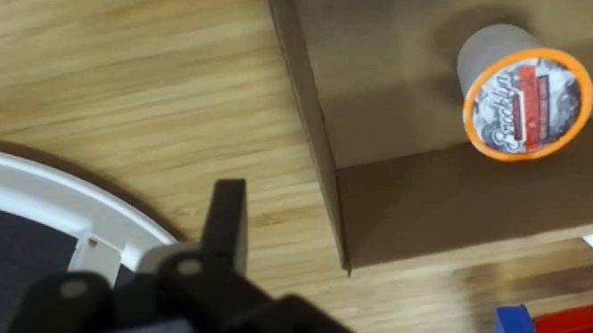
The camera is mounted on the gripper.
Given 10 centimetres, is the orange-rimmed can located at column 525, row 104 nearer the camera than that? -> No
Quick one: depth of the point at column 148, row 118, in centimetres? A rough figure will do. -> That's 31 centimetres.
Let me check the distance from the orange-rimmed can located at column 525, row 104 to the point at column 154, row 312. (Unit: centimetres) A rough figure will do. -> approx 19 centimetres
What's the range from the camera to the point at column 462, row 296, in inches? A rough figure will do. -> It's roughly 15 inches from the lens.
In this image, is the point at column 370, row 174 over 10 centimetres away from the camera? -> Yes
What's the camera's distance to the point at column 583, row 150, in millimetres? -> About 296 millimetres.
